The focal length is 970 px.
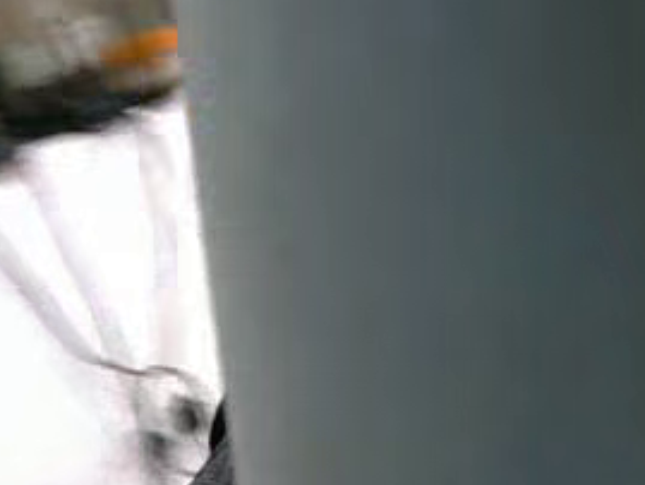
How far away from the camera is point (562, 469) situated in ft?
0.162

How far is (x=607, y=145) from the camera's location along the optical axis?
0.139 feet

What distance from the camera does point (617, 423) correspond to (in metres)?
0.047

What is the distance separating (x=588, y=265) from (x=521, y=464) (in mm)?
12

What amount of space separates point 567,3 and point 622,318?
0.015 meters

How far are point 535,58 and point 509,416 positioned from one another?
0.061ft

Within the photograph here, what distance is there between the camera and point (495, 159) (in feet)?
0.147

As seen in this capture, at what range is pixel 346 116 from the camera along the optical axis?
0.157ft

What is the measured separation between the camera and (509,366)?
48 mm

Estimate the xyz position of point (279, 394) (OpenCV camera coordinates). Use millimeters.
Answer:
(-2, 9, 58)

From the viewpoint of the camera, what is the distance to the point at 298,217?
5.2 centimetres

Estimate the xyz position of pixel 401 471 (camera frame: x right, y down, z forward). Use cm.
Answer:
(0.4, 1.3, 5.3)

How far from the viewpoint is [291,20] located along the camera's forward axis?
1.90 inches

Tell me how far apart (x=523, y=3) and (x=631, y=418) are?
0.069ft

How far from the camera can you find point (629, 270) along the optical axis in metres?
0.044

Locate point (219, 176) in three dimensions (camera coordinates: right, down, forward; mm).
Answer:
(-6, -4, 58)
